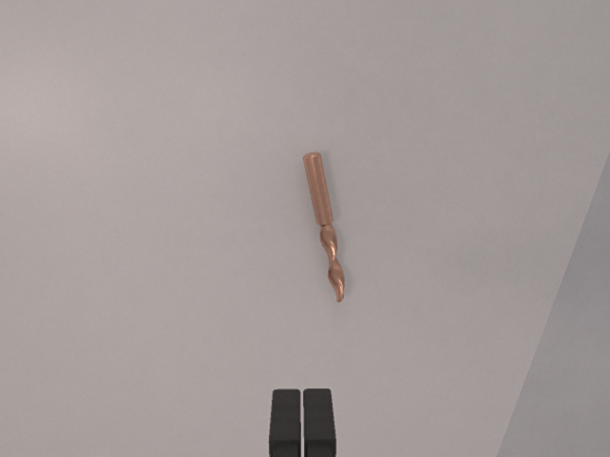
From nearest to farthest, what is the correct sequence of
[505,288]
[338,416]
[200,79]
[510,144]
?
1. [200,79]
2. [510,144]
3. [505,288]
4. [338,416]

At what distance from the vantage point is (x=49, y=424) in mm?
298

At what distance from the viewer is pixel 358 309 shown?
0.284 m

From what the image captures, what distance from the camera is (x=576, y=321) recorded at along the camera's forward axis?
29.8 centimetres

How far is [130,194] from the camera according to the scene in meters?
0.249

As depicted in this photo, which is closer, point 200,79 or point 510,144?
point 200,79

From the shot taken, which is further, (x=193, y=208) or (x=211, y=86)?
(x=193, y=208)

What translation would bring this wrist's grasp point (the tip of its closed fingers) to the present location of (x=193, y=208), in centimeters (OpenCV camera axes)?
(-6.2, -6.9, 10.5)

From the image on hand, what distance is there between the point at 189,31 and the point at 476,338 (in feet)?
0.824

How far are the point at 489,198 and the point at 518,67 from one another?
0.238 feet

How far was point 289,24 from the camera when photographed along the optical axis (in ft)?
0.739

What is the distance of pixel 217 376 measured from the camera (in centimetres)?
29.4

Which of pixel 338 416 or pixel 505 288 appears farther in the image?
pixel 338 416

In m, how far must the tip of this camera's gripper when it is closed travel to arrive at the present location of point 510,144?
0.188

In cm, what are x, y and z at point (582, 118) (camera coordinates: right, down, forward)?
(15.5, -6.1, 25.1)

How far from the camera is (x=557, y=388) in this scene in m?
0.317

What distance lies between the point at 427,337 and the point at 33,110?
26.3cm

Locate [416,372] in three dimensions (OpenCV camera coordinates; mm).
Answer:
(75, 97, 304)

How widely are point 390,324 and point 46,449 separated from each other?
0.809 ft

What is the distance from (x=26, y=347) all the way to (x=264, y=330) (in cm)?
14.6

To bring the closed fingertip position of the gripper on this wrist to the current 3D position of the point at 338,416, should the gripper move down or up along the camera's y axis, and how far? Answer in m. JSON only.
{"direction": "down", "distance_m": 0.072}

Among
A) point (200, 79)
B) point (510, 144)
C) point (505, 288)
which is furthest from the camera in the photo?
point (505, 288)

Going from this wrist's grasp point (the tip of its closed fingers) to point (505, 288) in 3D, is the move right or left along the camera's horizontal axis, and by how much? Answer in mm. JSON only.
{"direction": "right", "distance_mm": 128}

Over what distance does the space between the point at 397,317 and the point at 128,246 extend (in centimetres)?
17.0

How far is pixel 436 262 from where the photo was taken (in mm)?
276

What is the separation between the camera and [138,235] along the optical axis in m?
0.258

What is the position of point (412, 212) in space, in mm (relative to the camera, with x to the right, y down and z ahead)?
(63, -9, 264)
